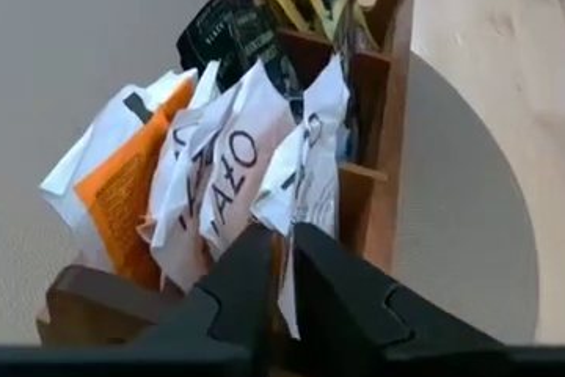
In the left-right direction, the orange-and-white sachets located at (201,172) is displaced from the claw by 2 cm to the left.
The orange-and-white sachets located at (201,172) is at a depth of 12 cm.
